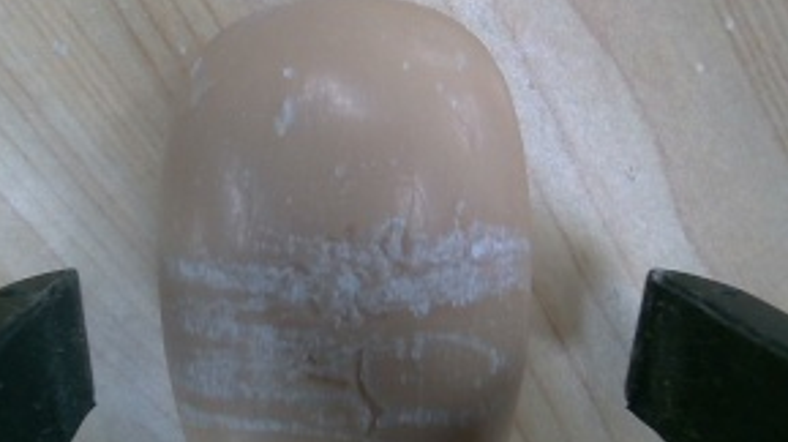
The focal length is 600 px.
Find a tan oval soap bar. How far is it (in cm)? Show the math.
Location: (344, 255)
Edge pixels: (162, 275), (527, 275)
Span in the image = 527 - 162 = 365 px
Actual span ≈ 5.2 cm
Distance = focal length × actual span / span in the image = 600 × 5.2 / 365 = 8.5 cm
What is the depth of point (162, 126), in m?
0.10
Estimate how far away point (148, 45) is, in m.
0.10
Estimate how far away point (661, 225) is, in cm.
10.5
